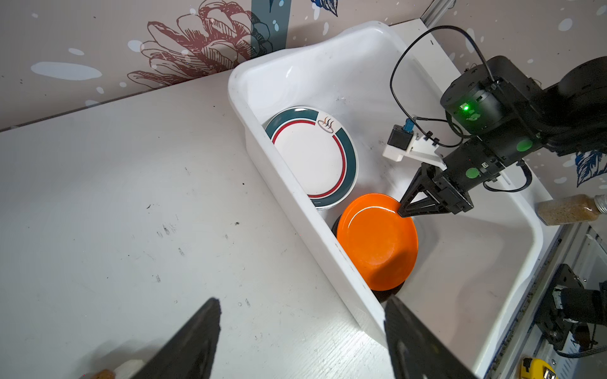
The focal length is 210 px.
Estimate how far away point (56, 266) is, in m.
0.26
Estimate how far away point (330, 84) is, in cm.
41.5
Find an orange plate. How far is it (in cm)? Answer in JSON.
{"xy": [376, 236], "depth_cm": 38.4}
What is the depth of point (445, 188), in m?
0.30
